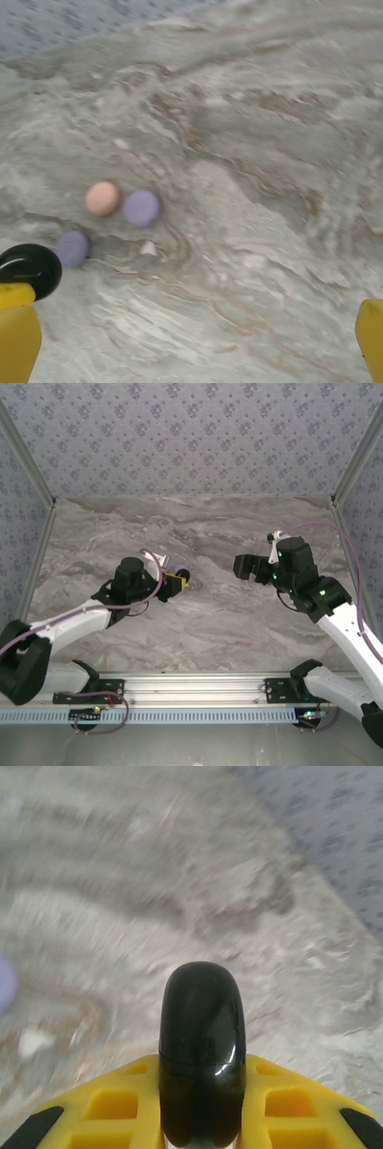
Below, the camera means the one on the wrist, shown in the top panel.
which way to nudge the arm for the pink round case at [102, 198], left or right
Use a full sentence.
Measured against the claw, the pink round case at [102, 198] lies left.

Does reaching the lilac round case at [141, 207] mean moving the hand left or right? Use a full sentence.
For alignment with the lilac round case at [141, 207], the direction of travel is left.

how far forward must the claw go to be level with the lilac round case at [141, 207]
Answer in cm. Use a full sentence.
Depth-wise, along the approach, the lilac round case at [141, 207] lies in front of the fingers by 29.3 cm.

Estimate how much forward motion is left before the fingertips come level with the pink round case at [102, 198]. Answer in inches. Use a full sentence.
The along-axis distance from the fingertips to the pink round case at [102, 198] works out to 12.9 in.

